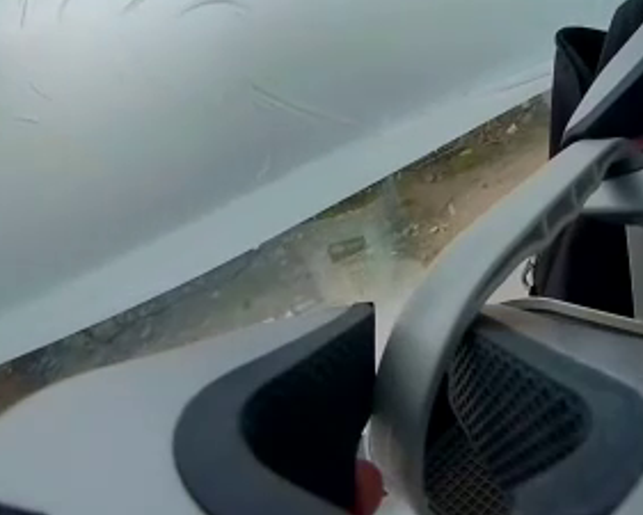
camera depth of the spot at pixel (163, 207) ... 11.5 in
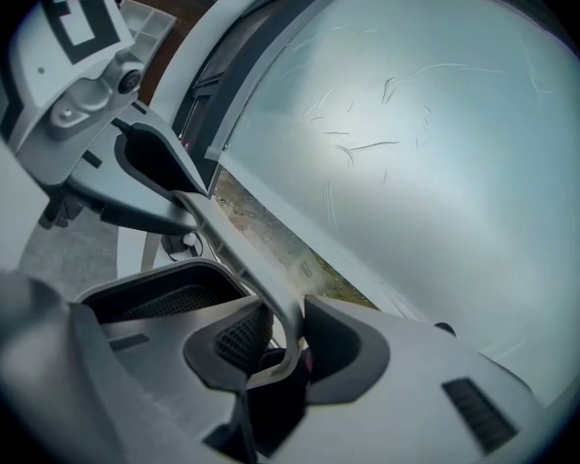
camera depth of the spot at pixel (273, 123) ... 14.2 in
